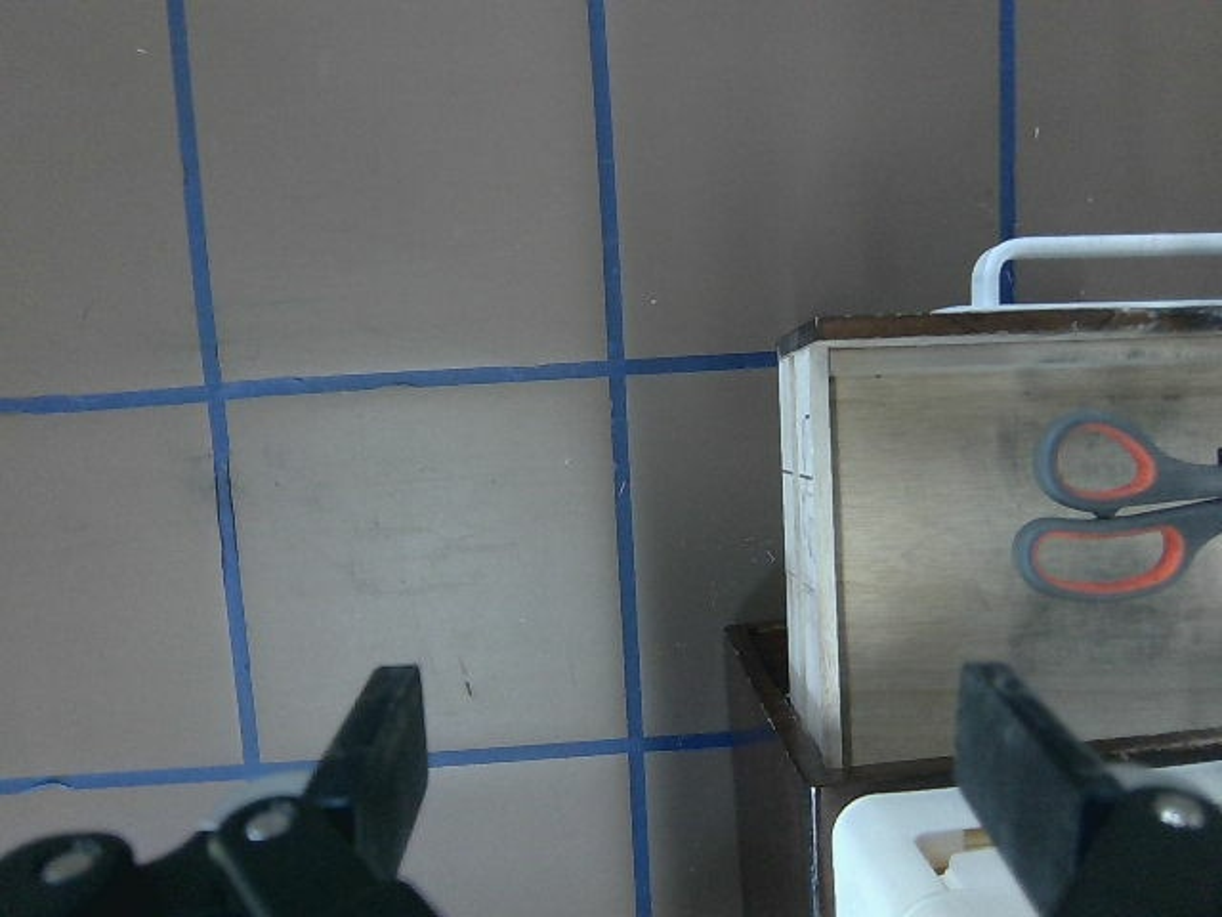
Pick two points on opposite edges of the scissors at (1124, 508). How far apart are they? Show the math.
Real span ≈ 8.3 cm
Opposite edges: (1102, 600), (1143, 433)
Span in pixels = √((1143 − 1102)² + (600 − 433)²) = 172 px
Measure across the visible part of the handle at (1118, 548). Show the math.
Real span ≈ 3.9 cm
Opposite edges: (1115, 518), (1124, 598)
Span in pixels = √((1124 − 1115)² + (598 − 518)²) = 81 px
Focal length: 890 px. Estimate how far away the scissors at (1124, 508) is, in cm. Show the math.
Distance from the camera = focal length × real span / span in pixels = 890 × 8.3 / 172 = 42.9 cm
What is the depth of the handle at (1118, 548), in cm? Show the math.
Distance from the camera = focal length × real span / span in pixels = 890 × 3.9 / 81 = 42.9 cm
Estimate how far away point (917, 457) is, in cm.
42.8
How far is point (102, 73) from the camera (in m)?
0.51
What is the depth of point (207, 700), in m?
0.55
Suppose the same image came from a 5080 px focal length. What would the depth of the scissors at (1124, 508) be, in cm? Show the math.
Distance from the camera = focal length × real span / span in pixels = 5080 × 8.3 / 172 = 245.1 cm
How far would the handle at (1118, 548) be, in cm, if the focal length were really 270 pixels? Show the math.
Distance from the camera = focal length × real span / span in pixels = 270 × 3.9 / 81 = 13.0 cm
